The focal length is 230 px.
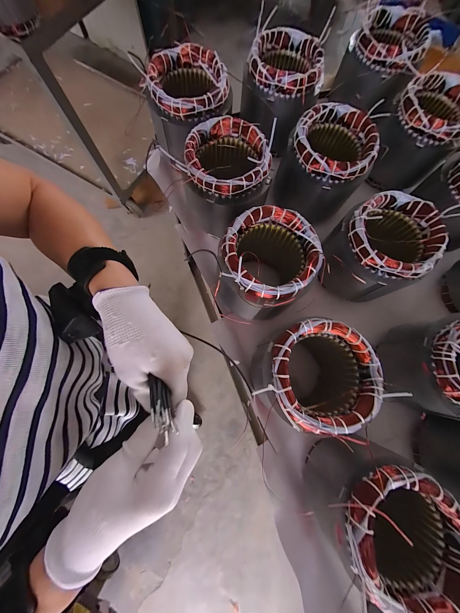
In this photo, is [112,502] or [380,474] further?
[380,474]

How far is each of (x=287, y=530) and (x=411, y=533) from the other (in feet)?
0.533

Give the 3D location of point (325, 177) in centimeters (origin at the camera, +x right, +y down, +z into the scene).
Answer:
(16.4, -22.3, 39.9)

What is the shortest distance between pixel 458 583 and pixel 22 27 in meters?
1.370

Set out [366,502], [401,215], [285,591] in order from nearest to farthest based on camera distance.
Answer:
1. [366,502]
2. [401,215]
3. [285,591]

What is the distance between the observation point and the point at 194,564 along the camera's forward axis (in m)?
1.074

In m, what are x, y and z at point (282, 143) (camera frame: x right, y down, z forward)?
(0.122, -0.381, 0.540)

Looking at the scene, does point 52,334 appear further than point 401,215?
No

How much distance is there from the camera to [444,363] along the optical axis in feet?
1.017

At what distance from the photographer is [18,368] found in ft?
0.588

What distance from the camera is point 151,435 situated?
0.202 metres

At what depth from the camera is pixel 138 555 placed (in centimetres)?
108.2

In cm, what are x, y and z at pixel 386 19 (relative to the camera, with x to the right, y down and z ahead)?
(33.3, -60.8, 48.9)

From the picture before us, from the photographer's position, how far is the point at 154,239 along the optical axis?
1.401 m

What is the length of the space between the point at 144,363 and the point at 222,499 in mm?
1266

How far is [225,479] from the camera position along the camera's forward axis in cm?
113.4

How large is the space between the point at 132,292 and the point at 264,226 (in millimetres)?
243

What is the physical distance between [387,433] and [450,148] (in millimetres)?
565

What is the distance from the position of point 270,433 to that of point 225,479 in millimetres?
983

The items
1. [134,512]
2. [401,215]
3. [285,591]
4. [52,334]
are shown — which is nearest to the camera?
[134,512]

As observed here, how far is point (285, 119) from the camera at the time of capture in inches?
19.16

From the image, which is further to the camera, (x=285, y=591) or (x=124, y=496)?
(x=285, y=591)

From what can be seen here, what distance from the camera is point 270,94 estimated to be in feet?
1.446
